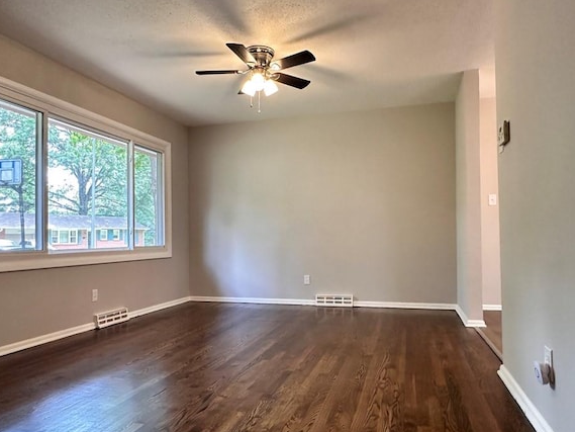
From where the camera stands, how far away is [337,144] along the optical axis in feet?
17.2

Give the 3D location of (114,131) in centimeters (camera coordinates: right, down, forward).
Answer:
(-189, -93, 437)

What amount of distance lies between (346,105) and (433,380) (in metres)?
3.49

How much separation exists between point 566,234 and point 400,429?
1.10 metres

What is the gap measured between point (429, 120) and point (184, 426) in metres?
4.38

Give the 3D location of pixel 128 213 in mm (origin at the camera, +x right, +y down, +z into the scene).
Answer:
(-1858, -22, 4643)

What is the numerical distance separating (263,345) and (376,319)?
1.52 meters

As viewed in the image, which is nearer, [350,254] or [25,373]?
[25,373]

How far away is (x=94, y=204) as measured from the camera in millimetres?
4121

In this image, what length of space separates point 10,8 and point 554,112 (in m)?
3.30

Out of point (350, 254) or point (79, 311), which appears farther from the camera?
point (350, 254)

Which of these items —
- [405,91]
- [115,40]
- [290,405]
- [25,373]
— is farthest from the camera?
[405,91]

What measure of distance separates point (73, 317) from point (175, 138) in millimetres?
2751

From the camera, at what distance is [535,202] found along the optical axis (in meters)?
1.81

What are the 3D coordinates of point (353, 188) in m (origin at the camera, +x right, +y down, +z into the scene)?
(0.85, -0.35, 5.16)

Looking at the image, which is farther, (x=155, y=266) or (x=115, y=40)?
(x=155, y=266)

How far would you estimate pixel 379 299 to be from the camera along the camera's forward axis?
5.01m

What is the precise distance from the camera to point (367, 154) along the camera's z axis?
514 cm

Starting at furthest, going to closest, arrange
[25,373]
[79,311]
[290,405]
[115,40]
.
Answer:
[79,311] > [115,40] > [25,373] > [290,405]

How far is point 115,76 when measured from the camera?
3917 millimetres

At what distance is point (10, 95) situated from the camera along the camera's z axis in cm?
320

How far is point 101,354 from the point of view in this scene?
121 inches

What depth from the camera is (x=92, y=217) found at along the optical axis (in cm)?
409
